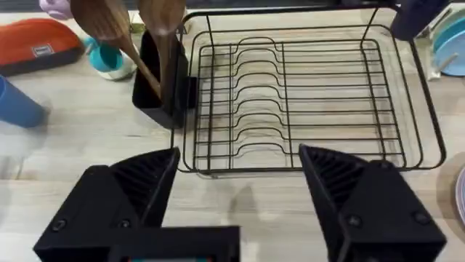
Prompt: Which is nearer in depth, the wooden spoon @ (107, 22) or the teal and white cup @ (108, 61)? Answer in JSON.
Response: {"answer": "wooden spoon"}

